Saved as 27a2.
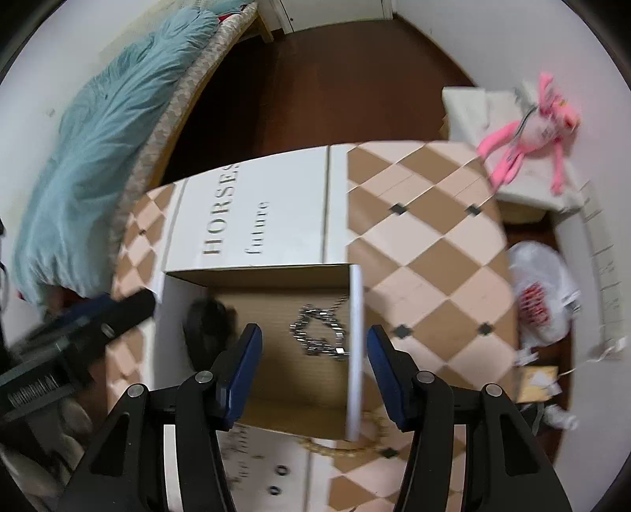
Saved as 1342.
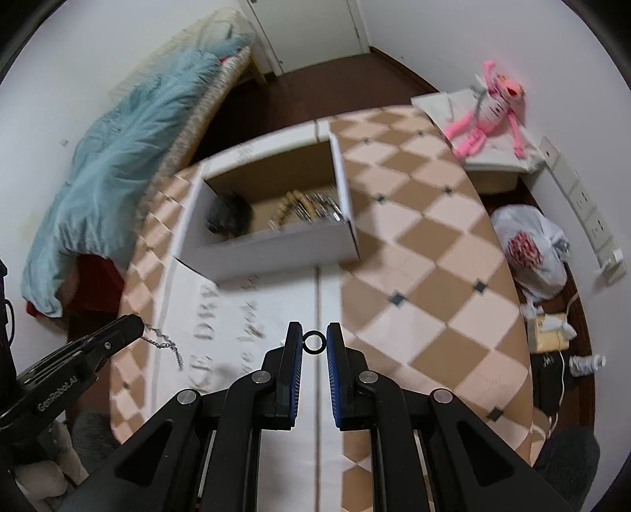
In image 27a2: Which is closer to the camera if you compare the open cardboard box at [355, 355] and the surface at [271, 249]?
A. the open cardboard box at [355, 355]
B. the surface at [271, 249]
A
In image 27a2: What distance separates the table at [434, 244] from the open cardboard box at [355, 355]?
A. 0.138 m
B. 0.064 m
A
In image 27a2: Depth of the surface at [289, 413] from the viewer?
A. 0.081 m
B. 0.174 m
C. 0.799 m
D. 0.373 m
B
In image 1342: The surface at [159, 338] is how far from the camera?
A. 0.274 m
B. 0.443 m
A
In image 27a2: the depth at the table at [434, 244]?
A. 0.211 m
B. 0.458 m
A
